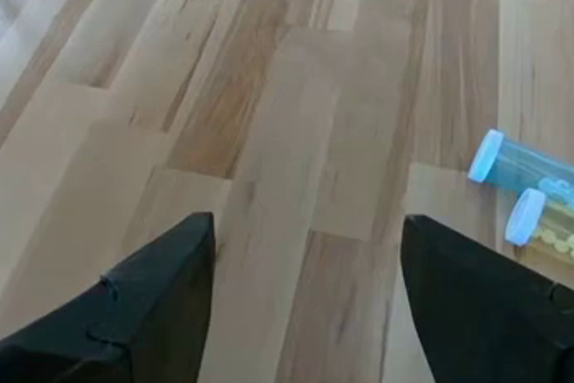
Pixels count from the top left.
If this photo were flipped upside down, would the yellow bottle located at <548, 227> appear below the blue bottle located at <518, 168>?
no
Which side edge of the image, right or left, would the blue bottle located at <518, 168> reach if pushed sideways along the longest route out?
left
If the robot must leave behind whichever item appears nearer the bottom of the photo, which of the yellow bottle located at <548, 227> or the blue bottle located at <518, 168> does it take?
the blue bottle
